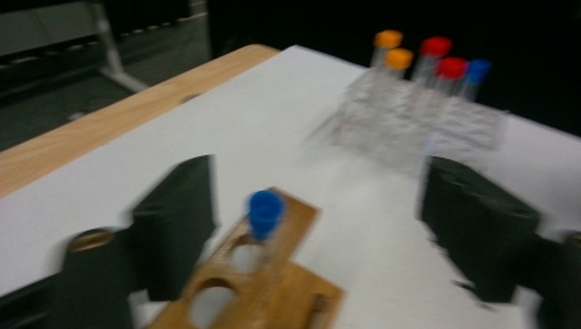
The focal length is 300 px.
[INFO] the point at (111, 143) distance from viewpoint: 0.329 m
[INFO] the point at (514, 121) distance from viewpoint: 0.447 m
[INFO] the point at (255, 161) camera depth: 0.329 m
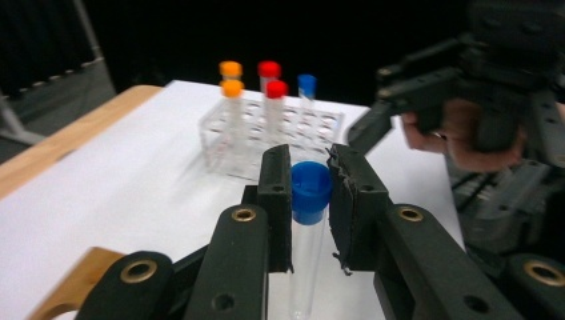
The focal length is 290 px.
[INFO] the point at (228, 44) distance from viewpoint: 1.085 m
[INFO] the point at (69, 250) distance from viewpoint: 0.279 m
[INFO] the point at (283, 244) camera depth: 0.077 m
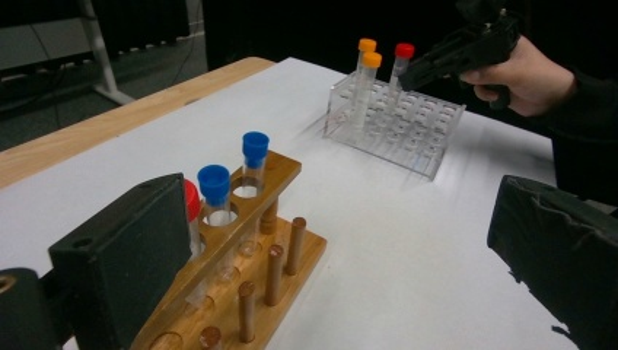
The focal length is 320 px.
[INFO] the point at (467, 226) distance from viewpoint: 0.330 m
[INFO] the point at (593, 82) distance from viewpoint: 0.362 m
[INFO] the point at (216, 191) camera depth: 0.164 m
